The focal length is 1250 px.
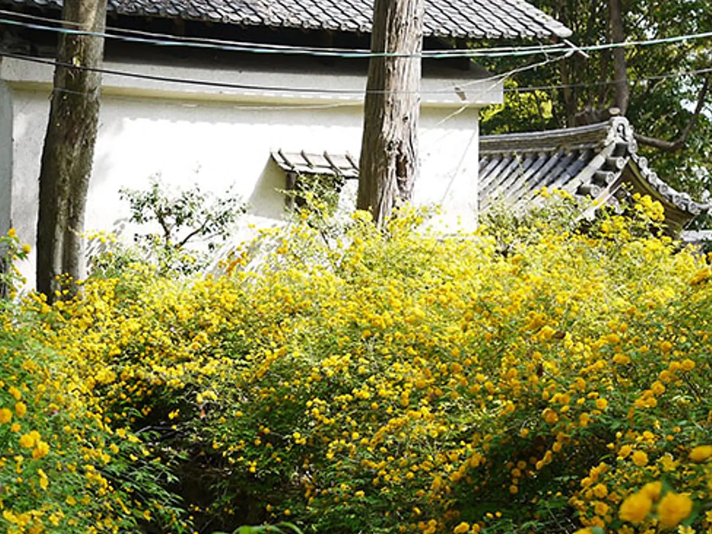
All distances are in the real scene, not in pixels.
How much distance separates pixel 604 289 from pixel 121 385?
322cm

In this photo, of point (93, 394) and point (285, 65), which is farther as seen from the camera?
point (285, 65)

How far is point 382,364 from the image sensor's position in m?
5.86

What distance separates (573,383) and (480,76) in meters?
9.12

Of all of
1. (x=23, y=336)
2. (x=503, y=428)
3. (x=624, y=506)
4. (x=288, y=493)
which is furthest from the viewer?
(x=288, y=493)

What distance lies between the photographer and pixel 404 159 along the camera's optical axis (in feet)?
28.8

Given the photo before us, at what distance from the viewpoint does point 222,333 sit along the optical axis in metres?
7.69

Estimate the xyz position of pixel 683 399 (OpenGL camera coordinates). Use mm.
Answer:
(963, -394, -3843)

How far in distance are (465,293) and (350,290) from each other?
40.4 inches

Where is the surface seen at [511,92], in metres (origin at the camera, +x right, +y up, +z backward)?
(2.73, 3.09, -22.77)

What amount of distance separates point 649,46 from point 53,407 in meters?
20.6

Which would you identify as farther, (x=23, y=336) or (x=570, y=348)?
(x=570, y=348)

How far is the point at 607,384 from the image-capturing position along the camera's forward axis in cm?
426

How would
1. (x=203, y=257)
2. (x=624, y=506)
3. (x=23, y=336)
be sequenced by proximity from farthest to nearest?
1. (x=203, y=257)
2. (x=23, y=336)
3. (x=624, y=506)

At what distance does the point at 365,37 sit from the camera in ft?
40.8

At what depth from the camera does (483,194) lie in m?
14.5

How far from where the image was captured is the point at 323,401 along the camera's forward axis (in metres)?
5.88

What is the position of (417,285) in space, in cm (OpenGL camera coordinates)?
(31, -10, -660)

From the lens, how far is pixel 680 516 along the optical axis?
1.58 m

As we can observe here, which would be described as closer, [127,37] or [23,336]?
[23,336]

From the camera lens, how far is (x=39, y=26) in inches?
338

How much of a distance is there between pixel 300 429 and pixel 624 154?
28.5ft

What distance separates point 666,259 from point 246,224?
632 cm
